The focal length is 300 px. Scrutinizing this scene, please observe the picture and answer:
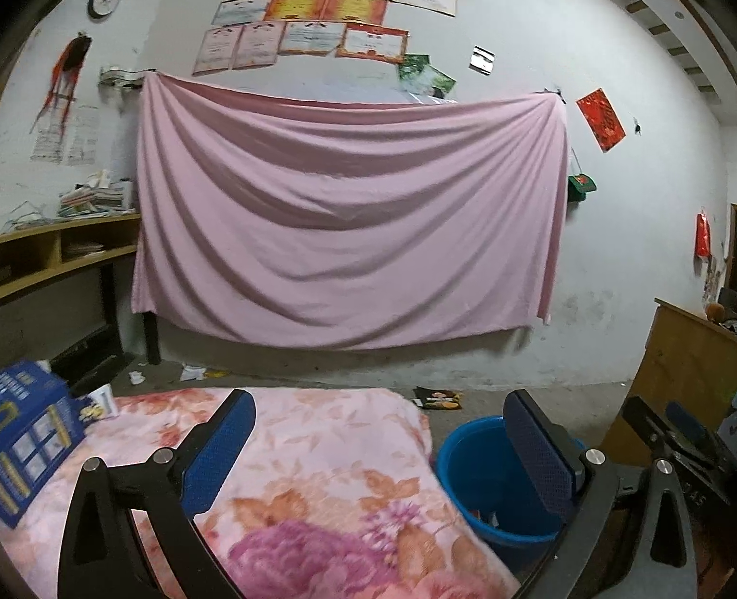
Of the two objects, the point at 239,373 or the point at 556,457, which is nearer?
the point at 556,457

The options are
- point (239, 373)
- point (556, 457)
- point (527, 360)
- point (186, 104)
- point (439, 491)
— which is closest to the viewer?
point (556, 457)

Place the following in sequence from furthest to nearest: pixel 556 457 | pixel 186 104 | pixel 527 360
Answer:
pixel 527 360 > pixel 186 104 > pixel 556 457

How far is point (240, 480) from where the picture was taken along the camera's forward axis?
0.231m

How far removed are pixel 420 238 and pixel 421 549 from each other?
1024mm

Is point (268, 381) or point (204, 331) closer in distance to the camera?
point (204, 331)

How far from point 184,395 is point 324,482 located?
0.226m

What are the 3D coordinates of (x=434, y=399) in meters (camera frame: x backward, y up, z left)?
(-1.248, -0.444, -0.294)

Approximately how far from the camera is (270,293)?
1038 mm

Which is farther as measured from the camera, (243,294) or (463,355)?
(463,355)

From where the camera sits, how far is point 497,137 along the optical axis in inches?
39.22

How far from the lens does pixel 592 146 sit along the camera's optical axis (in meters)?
1.046

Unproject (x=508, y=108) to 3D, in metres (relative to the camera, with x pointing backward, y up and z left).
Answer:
(-0.968, 0.824, -0.591)

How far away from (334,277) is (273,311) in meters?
0.261

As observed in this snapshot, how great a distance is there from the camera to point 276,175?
97.5 centimetres

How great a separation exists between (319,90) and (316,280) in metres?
0.762

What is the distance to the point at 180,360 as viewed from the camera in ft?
3.871

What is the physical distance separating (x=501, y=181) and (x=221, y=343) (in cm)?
136.4

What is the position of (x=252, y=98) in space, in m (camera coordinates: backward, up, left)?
(-0.865, 0.758, 0.439)

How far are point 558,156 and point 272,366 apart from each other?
1579 millimetres

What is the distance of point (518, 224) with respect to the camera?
1.074 metres

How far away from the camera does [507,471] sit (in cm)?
43.9

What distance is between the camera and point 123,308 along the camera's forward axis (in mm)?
1085
